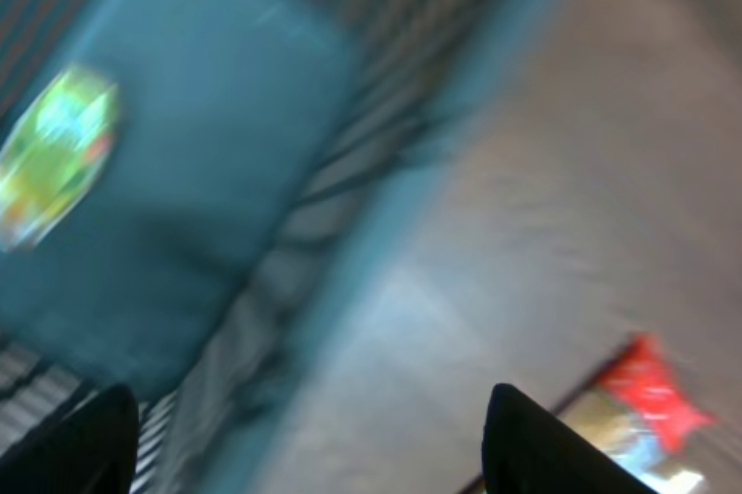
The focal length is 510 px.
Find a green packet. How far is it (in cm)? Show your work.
Pixel: (42, 175)
Endpoints: (8, 138), (91, 186)
Apparent size = √((91 − 8)² + (186 − 138)²) = 96 px
True size ≈ 7.8 cm
Distance = focal length × true size ÷ apparent size = 510 × 7.8 ÷ 96 = 41.4 cm
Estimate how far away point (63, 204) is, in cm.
42.5
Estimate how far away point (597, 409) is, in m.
0.457
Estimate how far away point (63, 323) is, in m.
0.419
